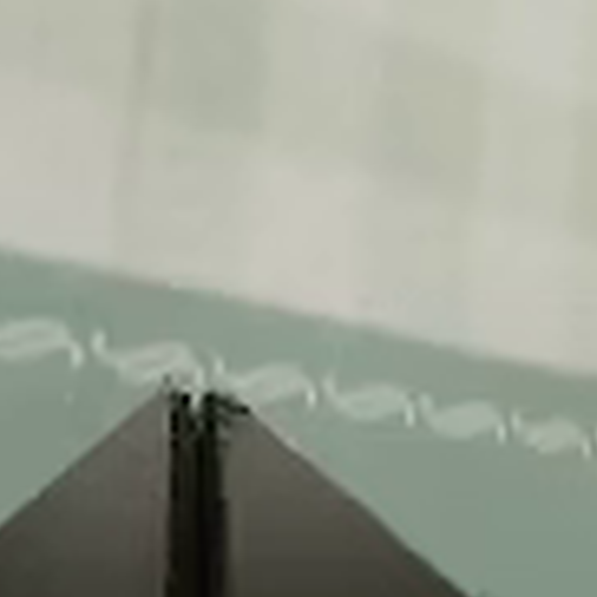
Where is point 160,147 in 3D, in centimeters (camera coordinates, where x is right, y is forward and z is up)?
(-3.3, 37.1, 3.6)

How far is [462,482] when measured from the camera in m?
0.43

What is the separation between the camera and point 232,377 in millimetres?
381

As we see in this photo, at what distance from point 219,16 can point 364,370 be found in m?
0.10

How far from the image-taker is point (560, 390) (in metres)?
0.45

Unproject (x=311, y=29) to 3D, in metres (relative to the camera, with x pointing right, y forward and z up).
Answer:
(0.003, 0.402, 0.069)

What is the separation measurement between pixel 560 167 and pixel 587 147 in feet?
0.04

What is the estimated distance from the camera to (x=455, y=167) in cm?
43.3

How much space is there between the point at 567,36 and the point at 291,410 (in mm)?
151

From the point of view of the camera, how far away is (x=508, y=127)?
0.45m

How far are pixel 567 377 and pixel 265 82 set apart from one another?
13.1 cm

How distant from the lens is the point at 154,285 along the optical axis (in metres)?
0.37

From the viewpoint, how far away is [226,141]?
384mm

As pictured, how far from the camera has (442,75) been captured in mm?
431

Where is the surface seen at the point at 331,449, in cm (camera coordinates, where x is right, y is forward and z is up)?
(0.8, 39.9, -3.8)

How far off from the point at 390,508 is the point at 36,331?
0.11m

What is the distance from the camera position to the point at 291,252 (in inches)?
15.54

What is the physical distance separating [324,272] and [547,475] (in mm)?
96
